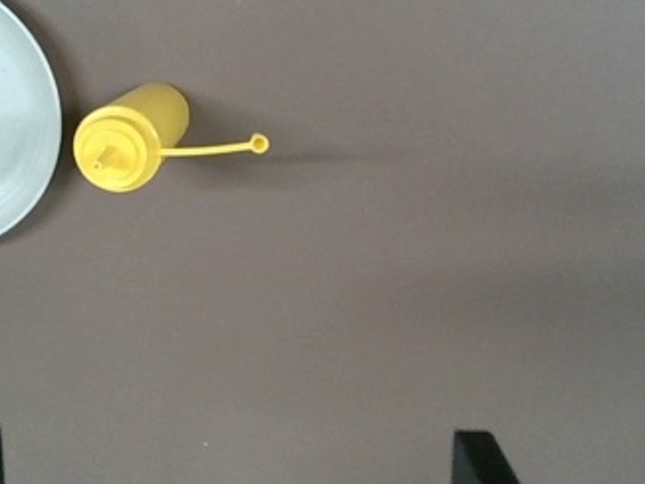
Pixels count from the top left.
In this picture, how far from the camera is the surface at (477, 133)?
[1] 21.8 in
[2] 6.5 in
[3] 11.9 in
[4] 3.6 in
[1] 21.8 in
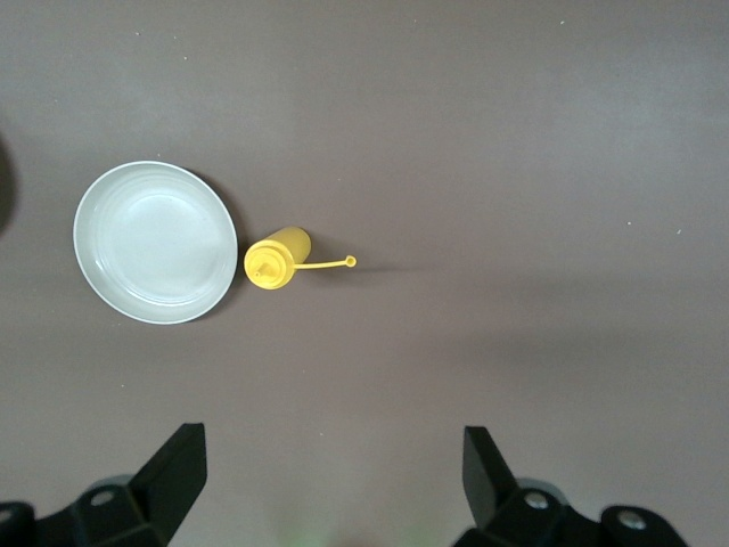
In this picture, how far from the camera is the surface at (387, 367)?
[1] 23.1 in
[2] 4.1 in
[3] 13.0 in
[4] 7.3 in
[1] 23.1 in
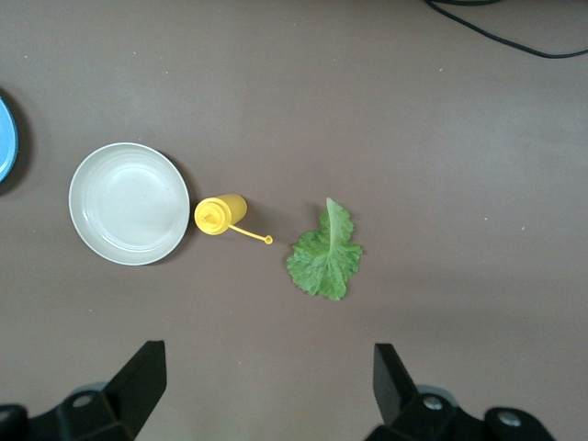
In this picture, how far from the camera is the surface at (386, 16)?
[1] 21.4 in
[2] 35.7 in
[1] 21.4 in
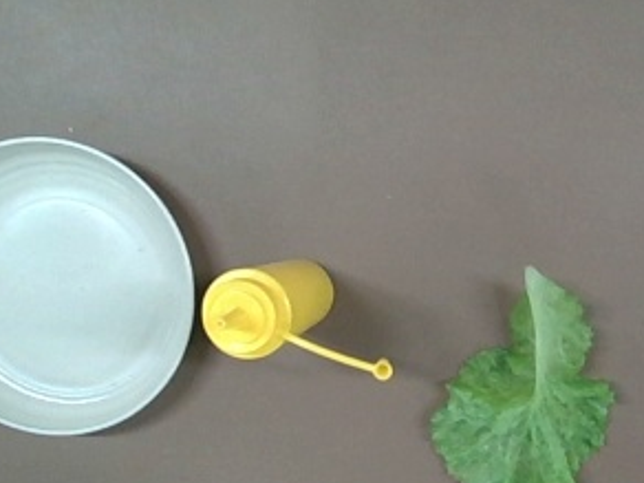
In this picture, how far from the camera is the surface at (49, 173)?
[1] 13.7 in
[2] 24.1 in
[2] 24.1 in
